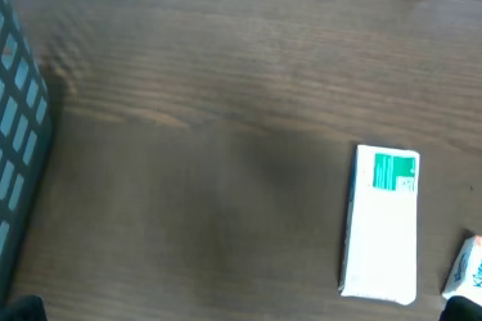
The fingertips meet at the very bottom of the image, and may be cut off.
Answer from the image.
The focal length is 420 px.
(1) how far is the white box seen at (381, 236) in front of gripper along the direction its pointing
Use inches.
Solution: 7.6
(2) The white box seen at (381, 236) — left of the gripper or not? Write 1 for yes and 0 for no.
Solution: 0
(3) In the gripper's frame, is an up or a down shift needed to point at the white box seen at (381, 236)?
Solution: down
